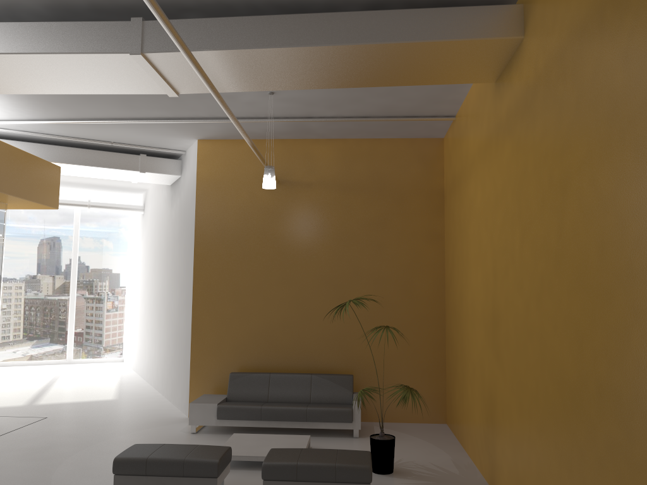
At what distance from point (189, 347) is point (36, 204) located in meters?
3.22

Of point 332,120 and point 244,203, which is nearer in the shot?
point 332,120

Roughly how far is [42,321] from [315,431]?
10427 mm

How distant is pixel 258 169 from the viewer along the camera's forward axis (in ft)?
30.1

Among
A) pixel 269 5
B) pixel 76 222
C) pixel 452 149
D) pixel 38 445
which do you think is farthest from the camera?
pixel 76 222

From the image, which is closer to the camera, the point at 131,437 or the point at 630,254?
the point at 630,254

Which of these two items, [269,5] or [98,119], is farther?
[98,119]

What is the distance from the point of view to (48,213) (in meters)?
15.5

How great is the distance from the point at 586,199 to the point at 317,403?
5680mm

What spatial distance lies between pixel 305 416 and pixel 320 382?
2.60 feet

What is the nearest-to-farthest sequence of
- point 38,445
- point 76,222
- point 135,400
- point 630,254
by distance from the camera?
point 630,254, point 38,445, point 135,400, point 76,222

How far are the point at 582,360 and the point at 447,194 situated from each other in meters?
5.42

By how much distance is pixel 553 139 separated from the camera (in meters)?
3.94

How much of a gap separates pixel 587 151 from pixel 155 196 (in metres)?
10.8

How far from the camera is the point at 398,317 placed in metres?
8.81

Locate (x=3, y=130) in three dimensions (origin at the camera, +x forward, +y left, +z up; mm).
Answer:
(8802, 5028, 1762)

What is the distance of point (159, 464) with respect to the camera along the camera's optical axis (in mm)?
5189

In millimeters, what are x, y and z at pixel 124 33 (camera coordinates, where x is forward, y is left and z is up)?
(4875, 1734, 1817)

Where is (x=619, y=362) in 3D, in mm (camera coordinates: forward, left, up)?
(2930, -1548, -629)

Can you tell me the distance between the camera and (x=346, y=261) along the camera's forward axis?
8.95 m

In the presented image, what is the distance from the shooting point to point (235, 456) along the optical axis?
20.5 feet

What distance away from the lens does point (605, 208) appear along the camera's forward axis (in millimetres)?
3104

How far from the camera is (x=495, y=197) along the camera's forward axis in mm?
5623
